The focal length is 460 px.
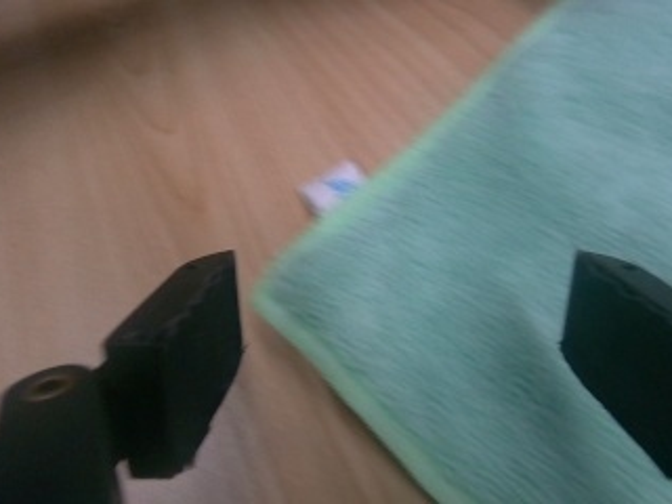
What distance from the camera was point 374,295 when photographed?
0.445 ft

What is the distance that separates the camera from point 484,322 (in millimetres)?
126

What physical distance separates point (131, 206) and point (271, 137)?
0.184 feet

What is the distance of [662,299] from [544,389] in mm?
55

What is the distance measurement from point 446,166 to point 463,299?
0.047m

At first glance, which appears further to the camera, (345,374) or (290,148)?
(290,148)

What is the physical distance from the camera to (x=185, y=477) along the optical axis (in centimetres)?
12.4

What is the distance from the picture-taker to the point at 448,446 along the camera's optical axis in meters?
0.115

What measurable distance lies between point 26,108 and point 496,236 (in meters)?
0.201

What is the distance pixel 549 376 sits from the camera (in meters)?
0.117

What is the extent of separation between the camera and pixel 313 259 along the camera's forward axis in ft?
0.474

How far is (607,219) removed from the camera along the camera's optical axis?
13.2 centimetres

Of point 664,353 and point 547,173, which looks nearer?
point 664,353

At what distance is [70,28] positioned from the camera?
0.730 ft

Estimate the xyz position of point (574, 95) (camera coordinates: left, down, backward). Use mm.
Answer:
(-83, -55, -154)

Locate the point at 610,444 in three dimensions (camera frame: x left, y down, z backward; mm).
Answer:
(-68, 47, -108)

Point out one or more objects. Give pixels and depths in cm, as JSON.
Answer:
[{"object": "cloth", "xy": [601, 158], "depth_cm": 14.1}, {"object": "small white label", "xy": [330, 185], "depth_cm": 15.5}]
